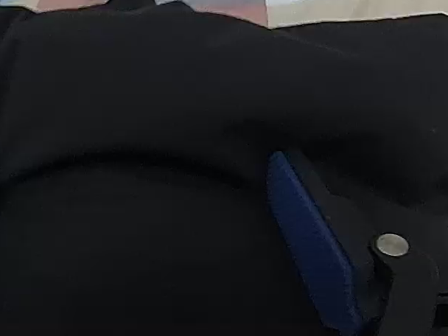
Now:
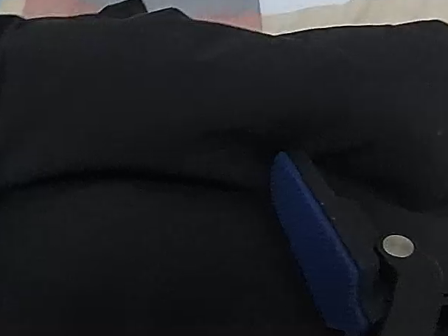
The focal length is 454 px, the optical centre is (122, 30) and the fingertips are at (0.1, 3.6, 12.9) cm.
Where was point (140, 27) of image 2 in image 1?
[146, 19]
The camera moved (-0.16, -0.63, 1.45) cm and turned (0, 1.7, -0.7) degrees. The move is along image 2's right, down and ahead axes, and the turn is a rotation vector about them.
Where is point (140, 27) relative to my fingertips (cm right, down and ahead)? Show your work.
In image 1: (146, 19)
Lens distortion: small
With the camera's turn undone = (146, 19) rotated by (0, -1.7, 0.7) degrees = (133, 19)
Parallax in y = 19 - 27 = -8 px, too small to triangulate
Depth by eye ≈ 13.2 cm
Right of the camera = (x - centre x) × depth / focal length = (140 - 122) × 13.2 / 454 = 0.5 cm
Down from the camera = (y - centre y) × depth / focal length = (27 - 30) × 13.2 / 454 = -0.1 cm
From the fingertips = (right, down, depth) - fingertips = (0.5, -0.1, 13.2) - (0.1, 3.6, 12.9) = (0.4, -3.7, 0.3) cm
Would closing now pinch that exact spot? no
